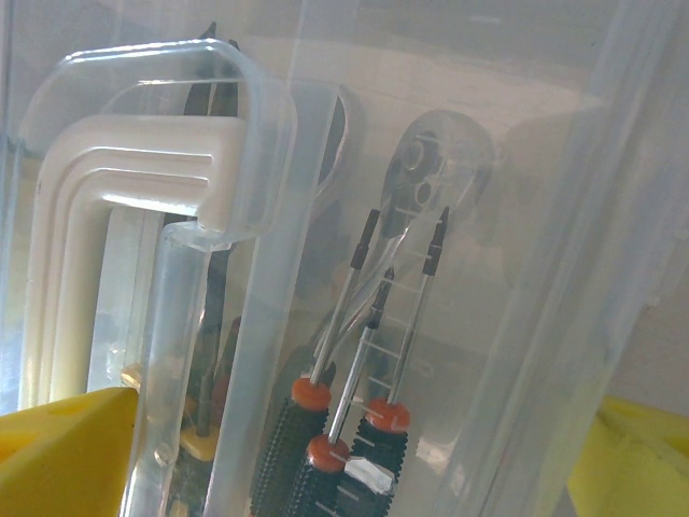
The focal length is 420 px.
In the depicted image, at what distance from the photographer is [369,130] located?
7.42 inches

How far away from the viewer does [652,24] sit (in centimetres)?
14.1

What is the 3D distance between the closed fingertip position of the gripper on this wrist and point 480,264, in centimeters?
10.1

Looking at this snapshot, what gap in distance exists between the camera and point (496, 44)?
0.533ft

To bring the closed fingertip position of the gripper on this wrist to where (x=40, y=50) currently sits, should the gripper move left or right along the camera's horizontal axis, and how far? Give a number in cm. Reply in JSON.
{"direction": "left", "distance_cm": 21.2}

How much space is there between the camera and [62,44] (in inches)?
11.10

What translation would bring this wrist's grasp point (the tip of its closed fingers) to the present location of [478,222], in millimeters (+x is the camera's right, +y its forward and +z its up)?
(54, 77, 48)

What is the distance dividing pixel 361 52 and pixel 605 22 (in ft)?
0.306

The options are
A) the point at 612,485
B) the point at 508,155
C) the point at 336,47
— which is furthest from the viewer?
the point at 336,47

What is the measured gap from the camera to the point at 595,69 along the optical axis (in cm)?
14.9

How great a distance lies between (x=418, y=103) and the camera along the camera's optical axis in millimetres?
178

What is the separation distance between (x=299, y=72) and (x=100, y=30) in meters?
0.157

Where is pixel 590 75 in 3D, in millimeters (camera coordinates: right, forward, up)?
(89, 150, 65)

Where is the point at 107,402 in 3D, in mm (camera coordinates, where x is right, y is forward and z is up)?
(-46, 82, -28)

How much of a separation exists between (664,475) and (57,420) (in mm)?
100

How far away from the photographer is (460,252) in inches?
6.92

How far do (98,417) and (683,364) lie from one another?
0.179 m

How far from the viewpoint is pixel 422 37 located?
0.573 feet

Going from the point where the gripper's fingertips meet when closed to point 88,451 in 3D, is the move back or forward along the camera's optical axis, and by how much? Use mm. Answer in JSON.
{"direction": "back", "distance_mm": 18}

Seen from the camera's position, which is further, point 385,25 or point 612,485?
point 385,25

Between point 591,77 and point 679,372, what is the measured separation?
10.9 cm

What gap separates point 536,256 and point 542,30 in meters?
0.084

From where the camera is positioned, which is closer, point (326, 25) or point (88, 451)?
point (88, 451)

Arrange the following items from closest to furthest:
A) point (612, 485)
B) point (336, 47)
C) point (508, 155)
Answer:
point (612, 485), point (508, 155), point (336, 47)

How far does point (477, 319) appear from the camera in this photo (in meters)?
0.175

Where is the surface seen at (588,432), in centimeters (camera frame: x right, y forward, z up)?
(4.9, 8.3, -3.4)

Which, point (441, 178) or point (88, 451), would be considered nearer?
point (88, 451)
